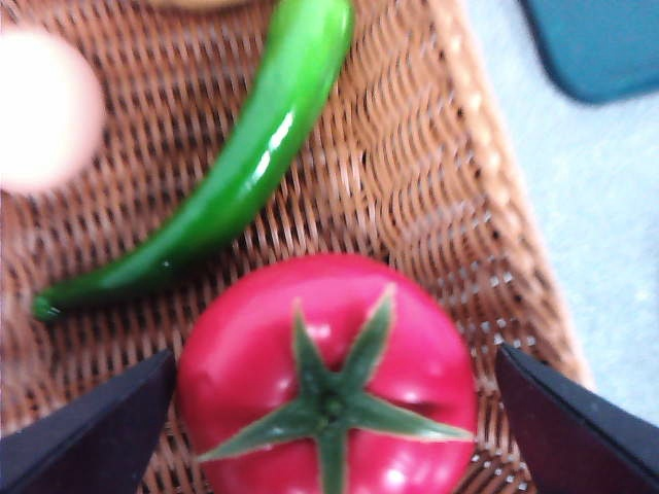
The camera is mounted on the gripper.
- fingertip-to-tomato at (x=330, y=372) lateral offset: Left 0.3 cm.
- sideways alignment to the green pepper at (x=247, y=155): Left 3.3 cm.
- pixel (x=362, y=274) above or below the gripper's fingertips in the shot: Above.
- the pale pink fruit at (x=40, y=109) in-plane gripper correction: Left 9.6 cm, up 6.0 cm.
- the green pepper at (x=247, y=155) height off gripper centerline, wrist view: Up 4.3 cm.
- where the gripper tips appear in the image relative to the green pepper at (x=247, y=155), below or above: Below.
